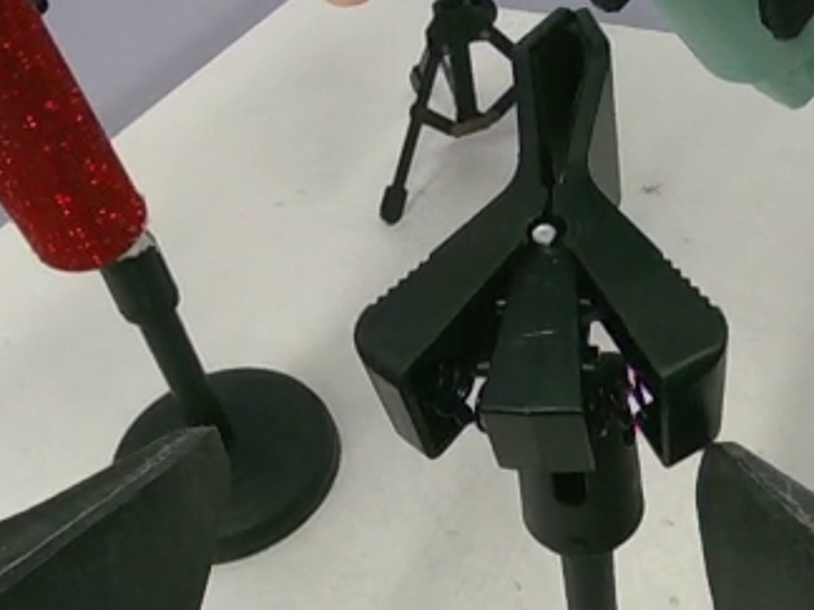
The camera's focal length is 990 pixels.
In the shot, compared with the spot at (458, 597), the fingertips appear higher.
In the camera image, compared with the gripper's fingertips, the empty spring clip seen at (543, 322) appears higher.
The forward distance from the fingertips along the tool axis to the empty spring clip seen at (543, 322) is 1 cm.
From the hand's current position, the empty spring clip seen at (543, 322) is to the right.
